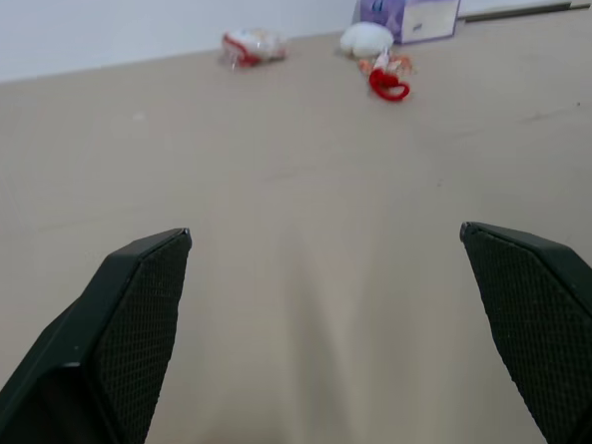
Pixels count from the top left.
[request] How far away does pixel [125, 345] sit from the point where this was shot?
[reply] 6.4 centimeters
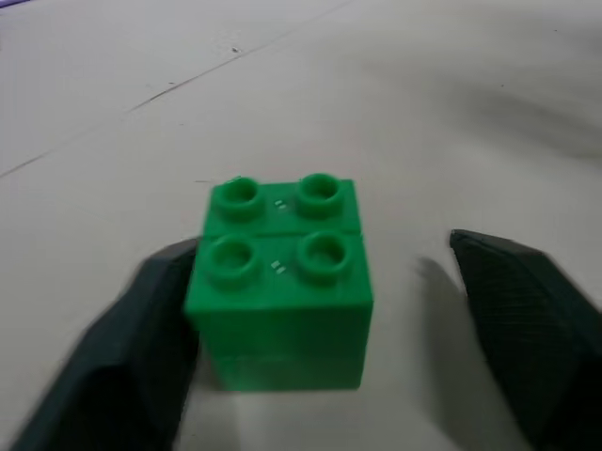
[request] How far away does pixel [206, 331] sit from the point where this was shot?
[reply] 6.6 centimeters
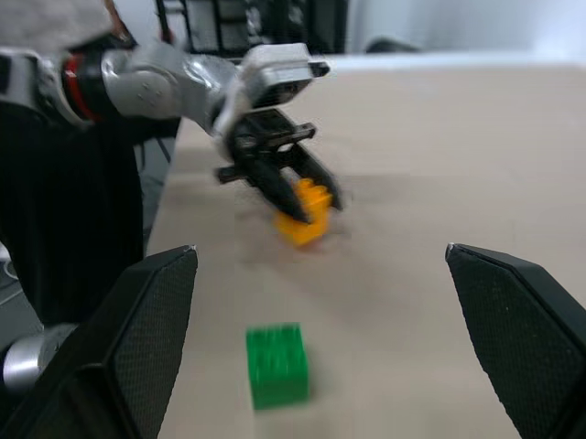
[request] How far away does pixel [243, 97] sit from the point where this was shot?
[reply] 28.0 centimeters
